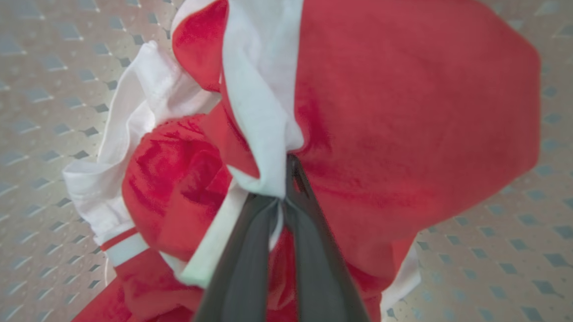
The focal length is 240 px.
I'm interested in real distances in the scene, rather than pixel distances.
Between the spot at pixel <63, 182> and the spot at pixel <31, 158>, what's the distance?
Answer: 2.1 centimeters.
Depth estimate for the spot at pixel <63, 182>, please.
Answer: 10.0 centimeters.
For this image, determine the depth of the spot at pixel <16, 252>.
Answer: 8.9 centimeters.
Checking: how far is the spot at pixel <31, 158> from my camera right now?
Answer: 8.3 centimeters.
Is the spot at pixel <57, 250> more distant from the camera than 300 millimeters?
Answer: No.
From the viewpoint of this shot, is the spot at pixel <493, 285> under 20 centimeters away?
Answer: Yes.
